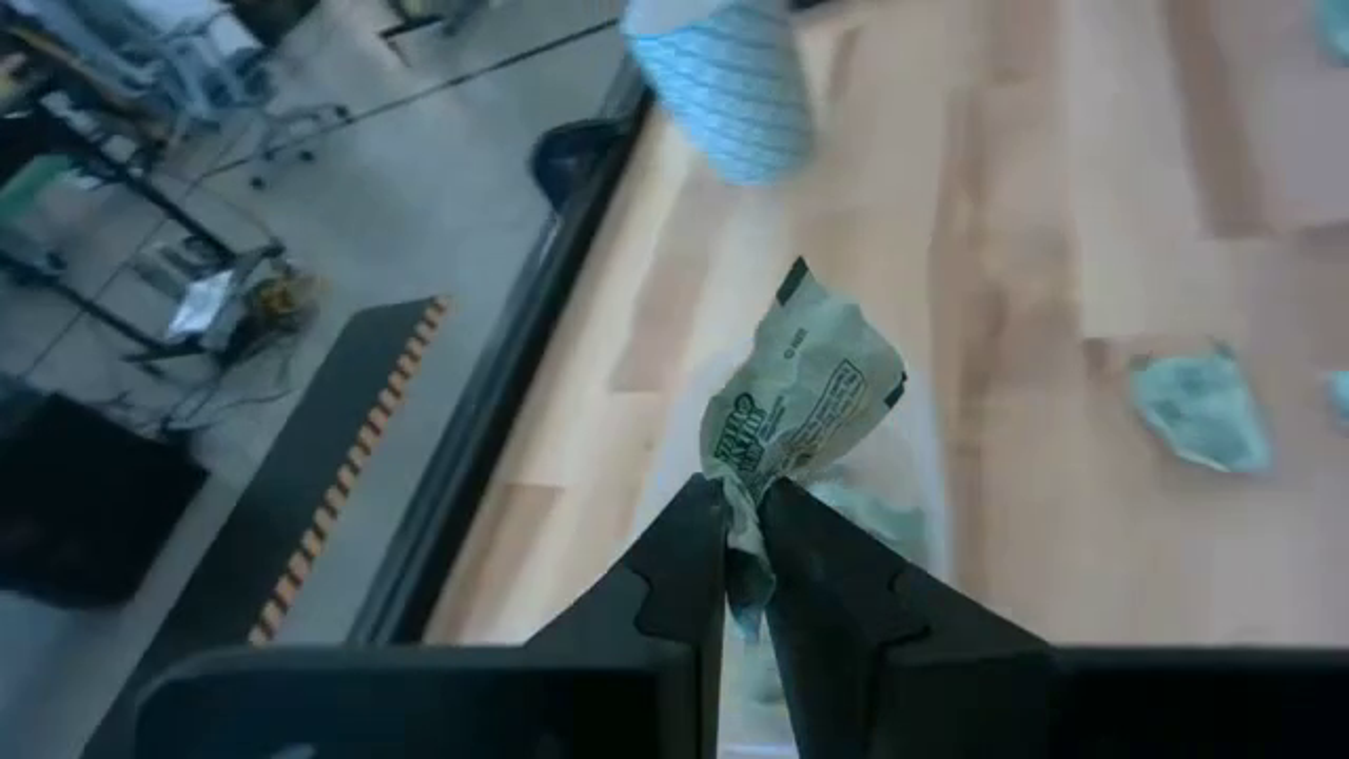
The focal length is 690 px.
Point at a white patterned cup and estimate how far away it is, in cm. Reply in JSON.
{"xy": [719, 60], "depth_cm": 33.5}
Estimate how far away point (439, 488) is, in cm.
34.6
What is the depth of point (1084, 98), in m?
0.33
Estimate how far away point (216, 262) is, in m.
2.81
